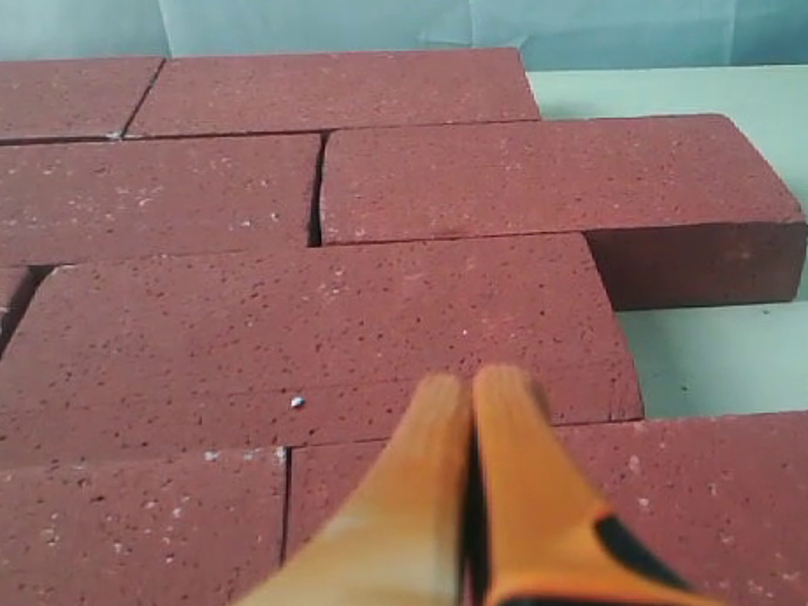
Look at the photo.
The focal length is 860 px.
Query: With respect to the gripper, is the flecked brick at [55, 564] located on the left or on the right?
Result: left
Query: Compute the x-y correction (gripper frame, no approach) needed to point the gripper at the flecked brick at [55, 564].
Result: 0.122 m to the left and 0.115 m down
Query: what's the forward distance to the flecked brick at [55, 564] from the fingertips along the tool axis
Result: around 0.102 m
